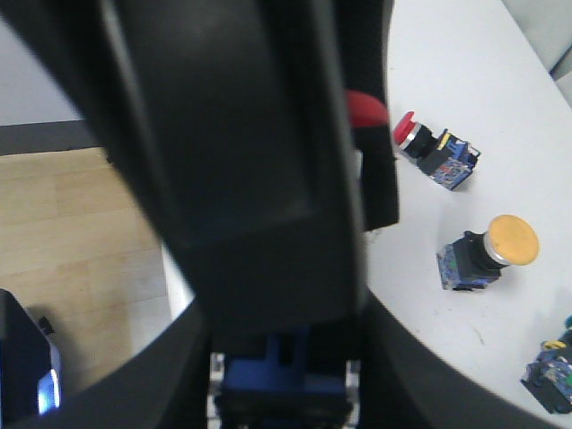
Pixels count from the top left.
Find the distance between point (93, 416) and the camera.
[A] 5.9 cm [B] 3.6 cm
[A]

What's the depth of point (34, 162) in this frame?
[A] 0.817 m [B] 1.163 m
[B]

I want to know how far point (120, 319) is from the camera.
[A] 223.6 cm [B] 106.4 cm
[B]

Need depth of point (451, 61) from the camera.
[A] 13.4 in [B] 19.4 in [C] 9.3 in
[B]

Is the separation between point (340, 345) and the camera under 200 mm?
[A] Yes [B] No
[A]

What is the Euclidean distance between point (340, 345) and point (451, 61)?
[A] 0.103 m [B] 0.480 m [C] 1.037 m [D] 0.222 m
[B]

